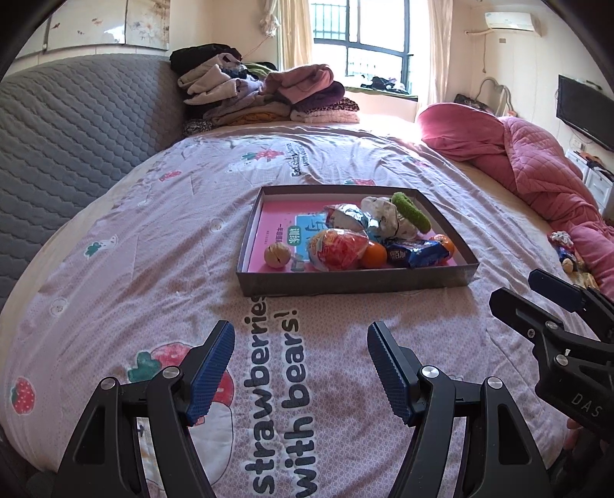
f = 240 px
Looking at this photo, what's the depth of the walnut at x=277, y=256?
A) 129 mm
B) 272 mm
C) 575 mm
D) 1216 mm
B
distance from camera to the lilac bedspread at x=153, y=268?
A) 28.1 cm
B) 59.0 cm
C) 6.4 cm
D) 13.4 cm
A
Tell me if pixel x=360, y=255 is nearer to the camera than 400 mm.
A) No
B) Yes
B
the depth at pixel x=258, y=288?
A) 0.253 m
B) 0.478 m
A
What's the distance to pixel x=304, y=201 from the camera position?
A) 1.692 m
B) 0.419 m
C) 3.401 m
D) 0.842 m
B
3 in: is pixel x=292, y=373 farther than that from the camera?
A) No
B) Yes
B
